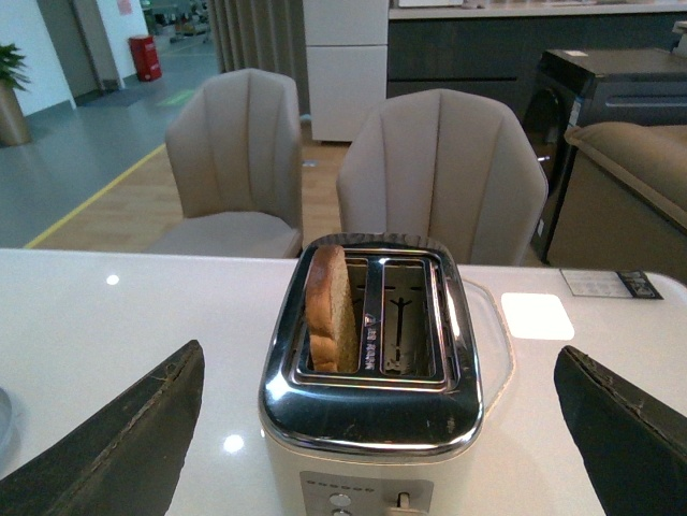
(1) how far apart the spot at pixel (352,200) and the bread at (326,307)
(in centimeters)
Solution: Roughly 74.5cm.
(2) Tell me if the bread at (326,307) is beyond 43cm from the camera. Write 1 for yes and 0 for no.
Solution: 0
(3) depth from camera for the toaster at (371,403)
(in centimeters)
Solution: The depth is 27.4cm.
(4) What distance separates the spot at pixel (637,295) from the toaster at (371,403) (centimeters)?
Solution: About 58.1cm, straight-line.
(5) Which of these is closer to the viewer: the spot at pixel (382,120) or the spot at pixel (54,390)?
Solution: Should be the spot at pixel (54,390).
